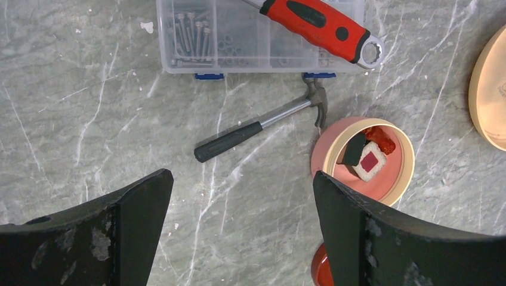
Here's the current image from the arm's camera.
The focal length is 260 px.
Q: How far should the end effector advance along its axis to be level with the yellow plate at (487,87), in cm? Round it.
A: 22
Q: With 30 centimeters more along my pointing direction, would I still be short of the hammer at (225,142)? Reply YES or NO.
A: NO
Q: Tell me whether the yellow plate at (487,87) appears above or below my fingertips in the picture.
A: above
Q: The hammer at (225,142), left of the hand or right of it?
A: left
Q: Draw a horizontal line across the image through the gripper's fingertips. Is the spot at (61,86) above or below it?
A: above
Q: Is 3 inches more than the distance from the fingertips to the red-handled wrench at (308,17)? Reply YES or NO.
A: NO
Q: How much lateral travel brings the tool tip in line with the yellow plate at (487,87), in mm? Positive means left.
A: -343
